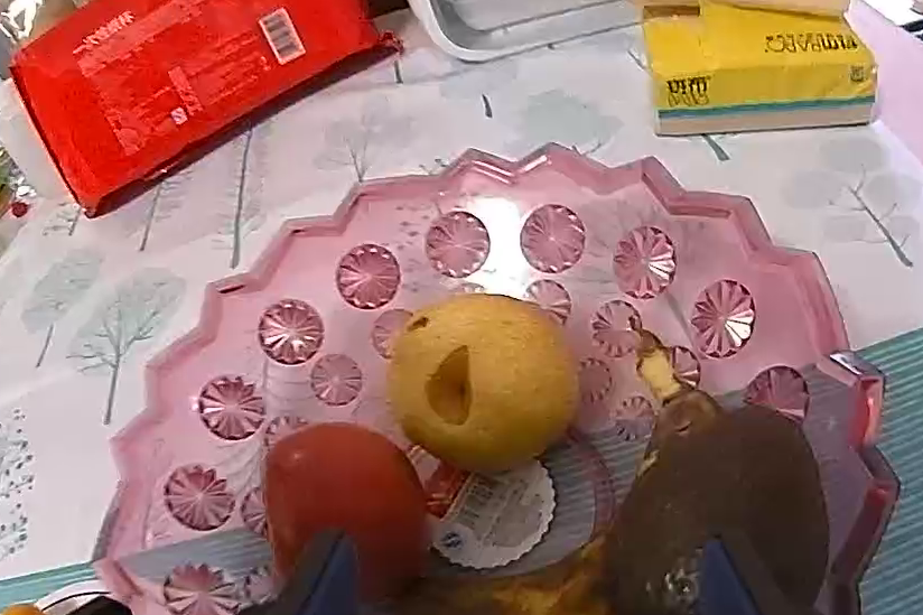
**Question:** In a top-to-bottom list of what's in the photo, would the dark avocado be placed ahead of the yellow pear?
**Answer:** no

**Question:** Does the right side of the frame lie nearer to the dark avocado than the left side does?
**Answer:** yes

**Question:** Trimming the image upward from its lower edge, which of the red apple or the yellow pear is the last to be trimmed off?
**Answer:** the yellow pear

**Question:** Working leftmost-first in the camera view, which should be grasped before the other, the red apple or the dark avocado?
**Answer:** the red apple

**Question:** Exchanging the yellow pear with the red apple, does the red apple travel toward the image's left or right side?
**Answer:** right

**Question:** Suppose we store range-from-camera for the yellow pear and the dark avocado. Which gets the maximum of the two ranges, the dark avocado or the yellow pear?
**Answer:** the yellow pear

